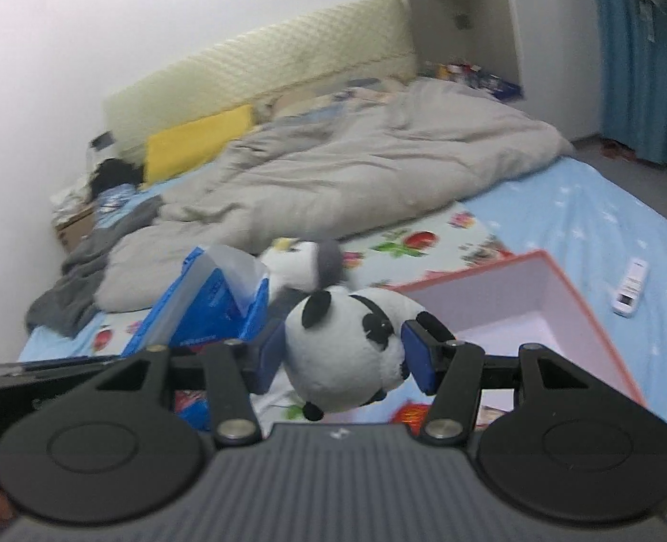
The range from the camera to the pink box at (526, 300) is 46.6 cm.
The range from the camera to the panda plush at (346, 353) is 12.7 cm.
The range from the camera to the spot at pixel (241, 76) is 165.5 cm.
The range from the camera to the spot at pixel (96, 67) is 147.4 cm.
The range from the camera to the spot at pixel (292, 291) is 57.1 cm.
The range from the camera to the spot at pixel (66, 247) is 163.1 cm.
